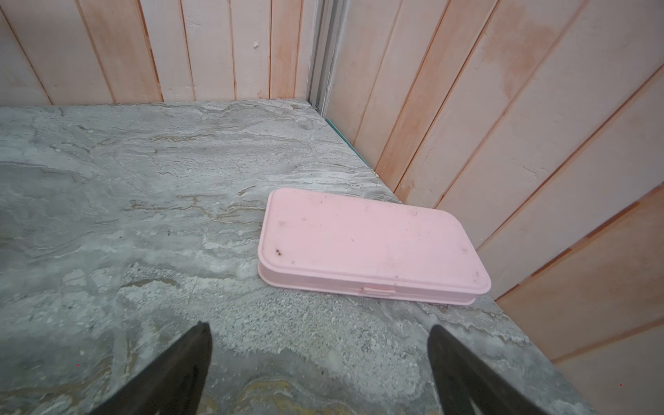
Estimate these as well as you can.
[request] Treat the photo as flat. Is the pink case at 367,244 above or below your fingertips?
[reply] above
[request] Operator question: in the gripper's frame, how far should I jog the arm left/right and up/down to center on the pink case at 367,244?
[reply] 0.042 meters right / 0.034 meters down
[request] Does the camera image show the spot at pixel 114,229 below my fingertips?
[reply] no
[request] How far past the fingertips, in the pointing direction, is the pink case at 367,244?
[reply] 0.108 meters
